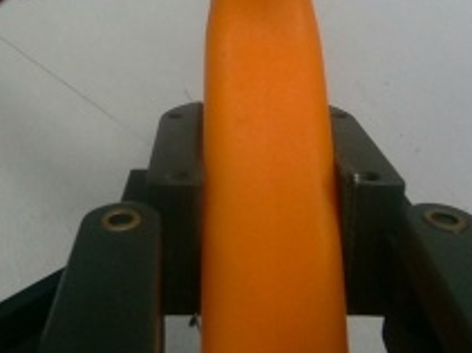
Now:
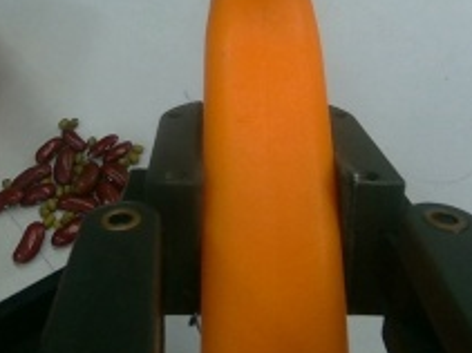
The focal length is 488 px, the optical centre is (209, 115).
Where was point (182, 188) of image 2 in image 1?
on the gripper
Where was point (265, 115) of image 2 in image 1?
moved
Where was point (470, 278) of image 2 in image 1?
on the gripper
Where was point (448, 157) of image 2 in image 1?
out of view
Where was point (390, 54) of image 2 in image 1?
out of view
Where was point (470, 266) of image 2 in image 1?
on the gripper
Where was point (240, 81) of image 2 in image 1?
moved
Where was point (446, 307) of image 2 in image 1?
on the gripper
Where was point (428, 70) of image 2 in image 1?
out of view
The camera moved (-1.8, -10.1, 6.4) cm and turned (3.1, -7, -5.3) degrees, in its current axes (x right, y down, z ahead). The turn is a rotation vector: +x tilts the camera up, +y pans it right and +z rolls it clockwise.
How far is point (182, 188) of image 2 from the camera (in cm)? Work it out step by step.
Same point in image 1: it moves with the camera, so can't triangulate
Estimated depth ≈ 7.7 cm
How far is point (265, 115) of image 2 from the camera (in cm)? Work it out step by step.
Same point in image 1: it moved, so can't triangulate
Estimated depth ≈ 8.9 cm
